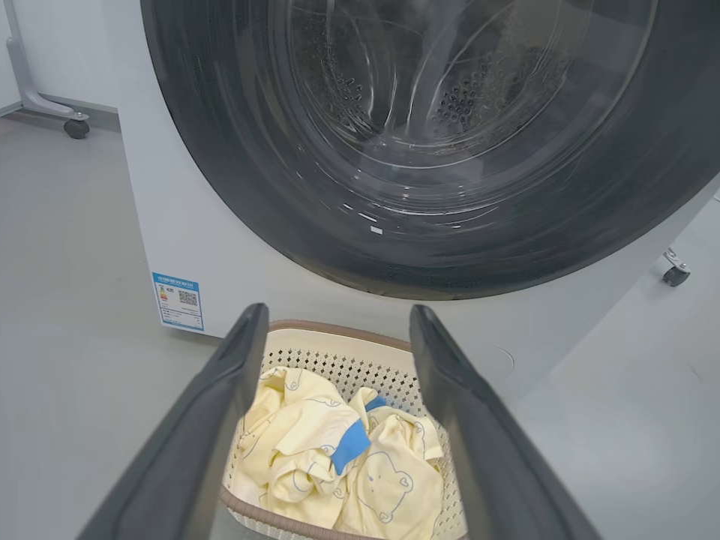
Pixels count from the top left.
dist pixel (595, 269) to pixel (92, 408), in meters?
Approximately 0.645m
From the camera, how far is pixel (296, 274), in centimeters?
Approximately 46.0cm
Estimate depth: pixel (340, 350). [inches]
Approximately 19.4in
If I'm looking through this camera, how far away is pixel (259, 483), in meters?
Approximately 0.396m
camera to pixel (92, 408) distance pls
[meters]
Approximately 0.465m
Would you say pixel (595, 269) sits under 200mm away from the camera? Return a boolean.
False
